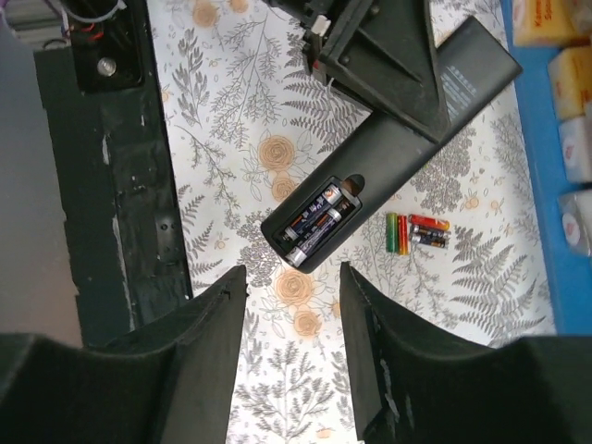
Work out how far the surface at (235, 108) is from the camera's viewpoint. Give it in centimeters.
39.9cm.
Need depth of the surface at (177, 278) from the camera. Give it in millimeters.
391mm.
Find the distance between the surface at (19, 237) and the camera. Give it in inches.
15.1in.
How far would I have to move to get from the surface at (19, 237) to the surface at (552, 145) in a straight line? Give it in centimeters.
59.0cm.
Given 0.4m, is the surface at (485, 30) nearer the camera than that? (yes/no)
Yes.
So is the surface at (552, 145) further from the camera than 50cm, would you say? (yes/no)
No.
